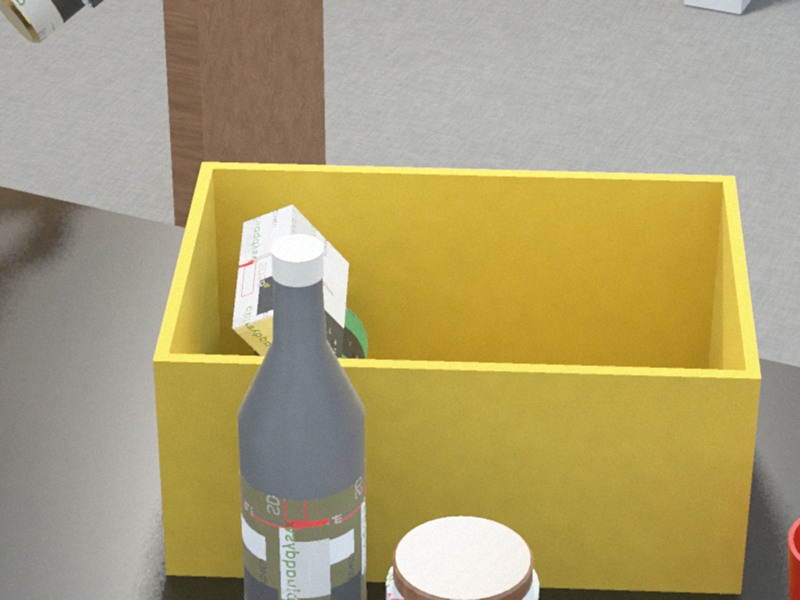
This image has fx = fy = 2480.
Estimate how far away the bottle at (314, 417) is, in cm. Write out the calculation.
Real span ≈ 7.5 cm
Edge pixels: (238, 418), (364, 417)
Span in the image = √((364 - 238)² + (418 - 417)²) = 126 px
Depth = focal length · real span / span in the image = 2480 · 7.5 / 126 = 147.6 cm
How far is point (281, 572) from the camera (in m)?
1.500
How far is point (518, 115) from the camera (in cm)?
353.7
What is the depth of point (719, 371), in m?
1.551
